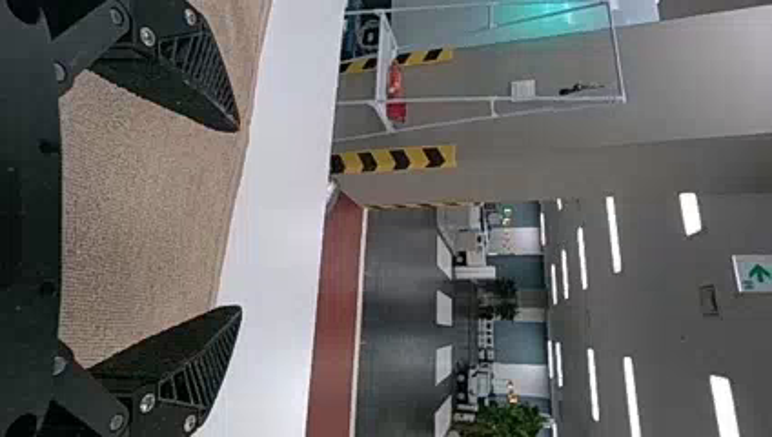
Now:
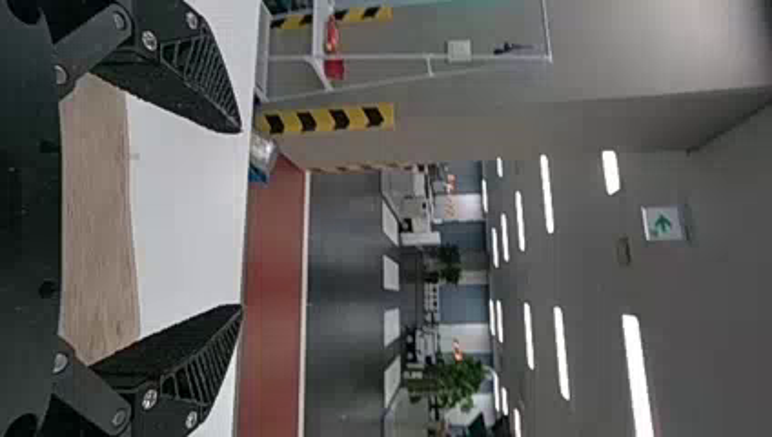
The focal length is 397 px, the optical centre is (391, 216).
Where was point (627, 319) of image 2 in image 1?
[716, 382]
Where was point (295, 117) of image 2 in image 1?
[356, 158]
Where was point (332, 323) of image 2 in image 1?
[384, 359]
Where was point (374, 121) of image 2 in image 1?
[434, 161]
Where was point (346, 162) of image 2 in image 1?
[406, 202]
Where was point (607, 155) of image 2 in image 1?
[685, 197]
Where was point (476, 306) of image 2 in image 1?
[533, 346]
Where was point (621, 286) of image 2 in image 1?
[706, 340]
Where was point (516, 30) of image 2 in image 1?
[583, 69]
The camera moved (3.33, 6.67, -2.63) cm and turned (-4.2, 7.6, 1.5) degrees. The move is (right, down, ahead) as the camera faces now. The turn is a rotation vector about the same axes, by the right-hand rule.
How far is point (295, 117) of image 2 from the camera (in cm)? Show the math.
Same point in image 1: (356, 158)
Lens distortion: small
With the camera's turn undone = (356, 158) rotated by (4.2, -7.6, -1.5) degrees = (299, 128)
Shift in y = 128 - 117 = 11 px
Pixels from centre = 128 - 216 = -88 px
Depth = (focal length × move down - pixels from centre × move ahead) / shift = (397 × 6.67 - (-88) × (-2.63)) / 11 = (2647.99 - 231.44) / 11 = 2416.55 / 11 = 219.7 cm
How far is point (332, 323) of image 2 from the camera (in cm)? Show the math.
Same point in image 1: (384, 359)
Lens distortion: small
With the camera's turn undone = (384, 359) rotated by (4.2, -7.6, -1.5) degrees = (335, 329)
Shift in y = 329 - 323 = 6 px, too small to triangulate
Depth by eye ≈ 369.5 cm
